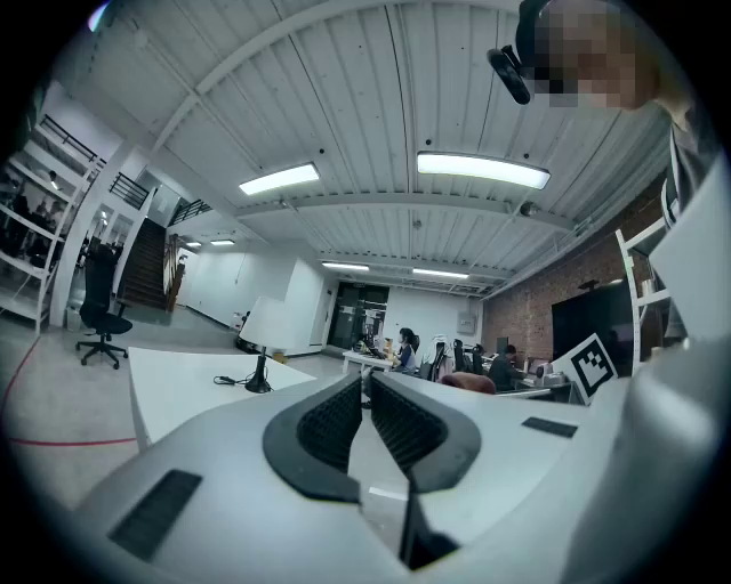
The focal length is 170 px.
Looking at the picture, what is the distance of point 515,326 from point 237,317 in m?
6.424

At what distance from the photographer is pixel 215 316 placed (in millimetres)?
3949

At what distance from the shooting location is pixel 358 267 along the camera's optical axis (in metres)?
3.945

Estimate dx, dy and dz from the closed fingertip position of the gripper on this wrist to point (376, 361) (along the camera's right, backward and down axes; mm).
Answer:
(107, -1819, 780)

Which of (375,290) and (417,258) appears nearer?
(417,258)

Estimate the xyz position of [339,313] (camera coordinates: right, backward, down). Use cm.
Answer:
(-86.6, -549.5, 74.7)

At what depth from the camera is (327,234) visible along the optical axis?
3.560m

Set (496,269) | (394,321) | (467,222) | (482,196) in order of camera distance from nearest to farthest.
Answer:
(482,196), (467,222), (496,269), (394,321)

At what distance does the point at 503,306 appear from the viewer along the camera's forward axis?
12.445 feet

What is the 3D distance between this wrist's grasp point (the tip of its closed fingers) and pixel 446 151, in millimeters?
2153

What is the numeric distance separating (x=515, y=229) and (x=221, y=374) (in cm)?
371.7

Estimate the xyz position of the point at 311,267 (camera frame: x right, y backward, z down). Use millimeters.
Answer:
(-1454, -4386, -598)

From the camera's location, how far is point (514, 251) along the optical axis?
2.727m

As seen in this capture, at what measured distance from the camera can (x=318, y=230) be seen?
3465 millimetres

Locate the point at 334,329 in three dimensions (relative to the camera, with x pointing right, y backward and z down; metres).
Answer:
(-1.044, -5.404, 1.257)

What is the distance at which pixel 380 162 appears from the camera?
173.1 centimetres

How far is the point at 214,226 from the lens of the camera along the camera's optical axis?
3671 mm

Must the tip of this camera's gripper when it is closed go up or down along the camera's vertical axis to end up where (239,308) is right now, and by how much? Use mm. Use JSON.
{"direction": "down", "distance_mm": 420}

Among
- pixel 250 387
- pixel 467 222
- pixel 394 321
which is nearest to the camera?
pixel 250 387

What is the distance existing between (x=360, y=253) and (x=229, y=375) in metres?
3.900

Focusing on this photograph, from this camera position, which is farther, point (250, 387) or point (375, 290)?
point (375, 290)

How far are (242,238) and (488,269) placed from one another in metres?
6.631

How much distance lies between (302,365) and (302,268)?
231.3 cm

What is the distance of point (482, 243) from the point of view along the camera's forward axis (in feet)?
9.098

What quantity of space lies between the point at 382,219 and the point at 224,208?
3.125m

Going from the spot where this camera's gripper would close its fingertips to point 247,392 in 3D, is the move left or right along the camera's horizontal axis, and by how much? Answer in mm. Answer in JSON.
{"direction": "left", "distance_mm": 484}
